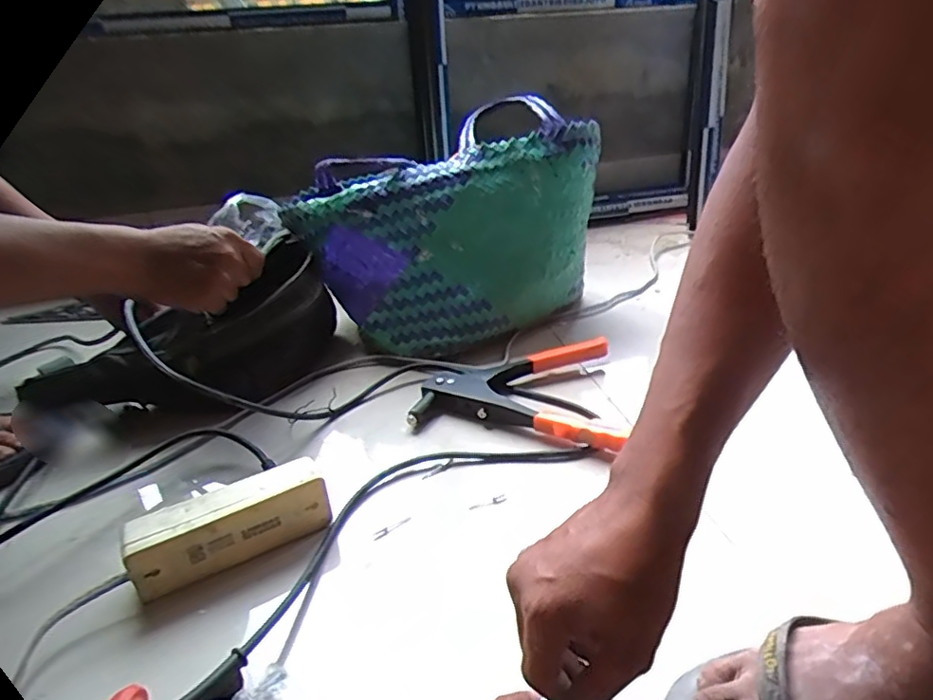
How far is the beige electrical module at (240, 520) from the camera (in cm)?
49.5
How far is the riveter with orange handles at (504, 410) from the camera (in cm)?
68.3
